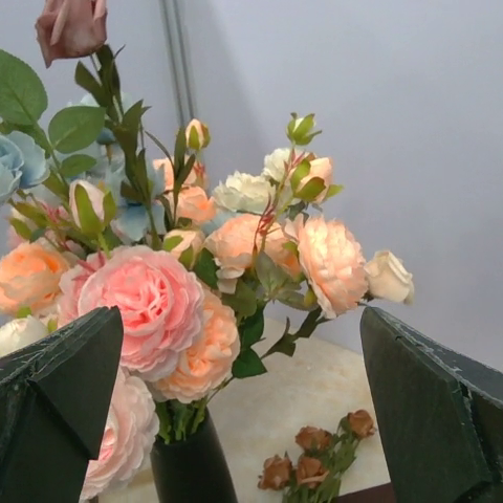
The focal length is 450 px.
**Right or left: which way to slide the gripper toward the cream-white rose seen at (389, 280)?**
right

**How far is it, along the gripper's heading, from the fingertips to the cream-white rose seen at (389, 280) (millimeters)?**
128 millimeters

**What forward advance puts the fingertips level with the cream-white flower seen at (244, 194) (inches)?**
9.0 inches

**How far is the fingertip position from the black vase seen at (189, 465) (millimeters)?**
393 millimeters

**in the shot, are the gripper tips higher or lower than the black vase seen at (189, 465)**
higher

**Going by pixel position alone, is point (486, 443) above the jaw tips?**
no

